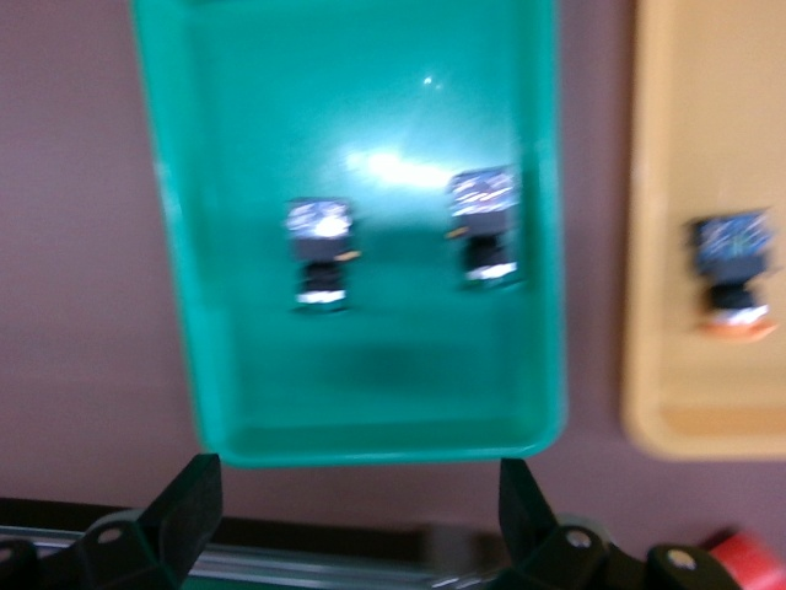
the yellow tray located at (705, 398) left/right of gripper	Right.
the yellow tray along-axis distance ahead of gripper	6.5 in.
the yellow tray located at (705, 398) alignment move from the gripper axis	9.1 in to the right, then 1.2 in down.
